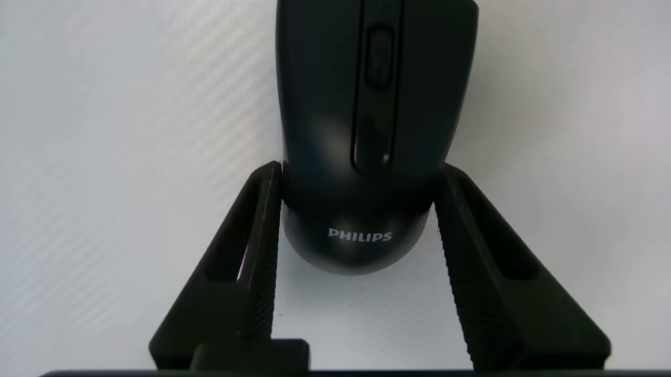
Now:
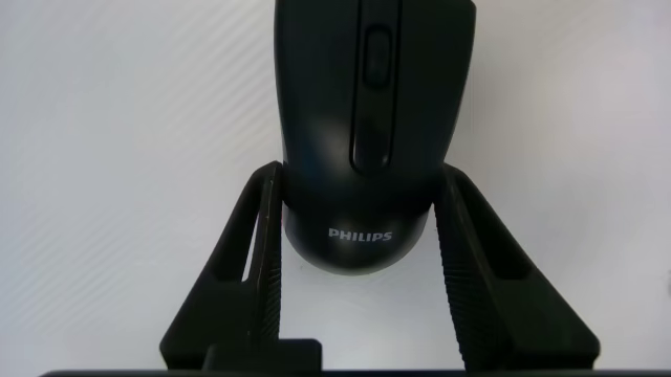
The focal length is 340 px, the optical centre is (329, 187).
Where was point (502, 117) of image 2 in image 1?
[513, 141]
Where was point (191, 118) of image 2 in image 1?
[152, 145]
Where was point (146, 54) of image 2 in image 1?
[95, 73]
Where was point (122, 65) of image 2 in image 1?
[68, 85]
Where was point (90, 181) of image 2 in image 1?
[41, 216]
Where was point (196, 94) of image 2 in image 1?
[157, 118]
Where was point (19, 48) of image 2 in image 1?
out of view
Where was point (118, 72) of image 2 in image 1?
[65, 93]
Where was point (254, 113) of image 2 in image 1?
[225, 139]
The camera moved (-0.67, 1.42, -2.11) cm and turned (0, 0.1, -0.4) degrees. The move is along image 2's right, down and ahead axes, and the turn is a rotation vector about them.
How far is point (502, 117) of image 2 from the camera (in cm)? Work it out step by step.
Same point in image 1: (513, 141)
Lens distortion: small
Without the rotation = (513, 141) rotated by (0, -0.1, 0.4) degrees = (513, 142)
Parallax in y = 142 - 117 = 25 px
Pixels from centre = 142 - 187 = -45 px
Depth = (focal length × move down - pixels from centre × move ahead) / parallax = (340 × 1.42 - (-45) × (-2.11)) / 25 = (482.8 - 94.95) / 25 = 387.85 / 25 = 15.5 cm
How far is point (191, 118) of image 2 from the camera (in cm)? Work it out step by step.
Same point in image 1: (152, 145)
Lens distortion: small
Without the rotation = (152, 145) rotated by (0, -0.1, 0.4) degrees = (152, 144)
Parallax in x = 152 - 191 = -39 px
Pixels from centre = 152 - 329 = -177 px
Depth = (focal length × move right - pixels from centre × move ahead) / parallax = (340 × (-0.67) - (-177) × (-2.11)) / (-39) = (-227.8 - 373.47) / (-39) = -601.27 / (-39) = 15.4 cm
